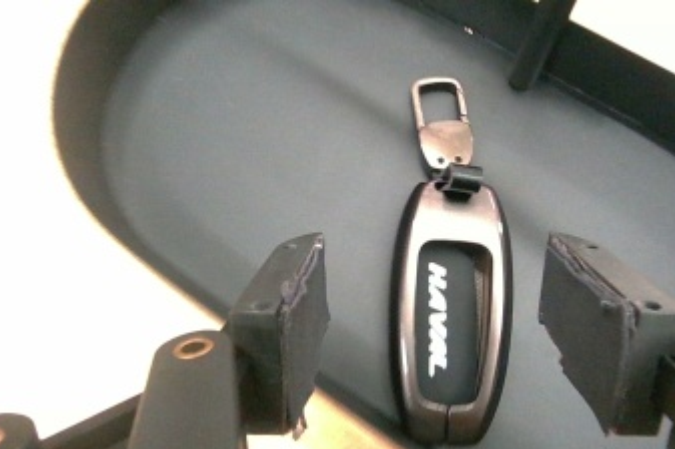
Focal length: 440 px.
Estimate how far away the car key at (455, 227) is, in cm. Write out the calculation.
Real size ≈ 13.1 cm
Edges: (443, 441), (463, 95)
Apparent size = √((463 − 443)² + (441 − 95)²) = 347 px
Depth = focal length × real size ÷ apparent size = 440 × 13.1 ÷ 347 = 16.6 cm
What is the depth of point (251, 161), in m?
0.17
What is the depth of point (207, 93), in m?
0.18
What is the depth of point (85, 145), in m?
0.17
